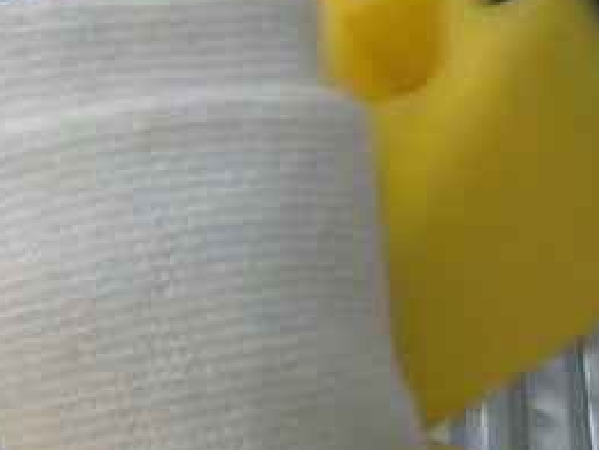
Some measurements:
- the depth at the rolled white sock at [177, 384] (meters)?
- 0.056 m
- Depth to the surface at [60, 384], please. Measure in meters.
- 0.056 m
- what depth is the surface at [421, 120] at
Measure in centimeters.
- 6.9 cm
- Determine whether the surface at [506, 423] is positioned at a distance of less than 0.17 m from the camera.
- No
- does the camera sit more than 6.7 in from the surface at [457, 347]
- No
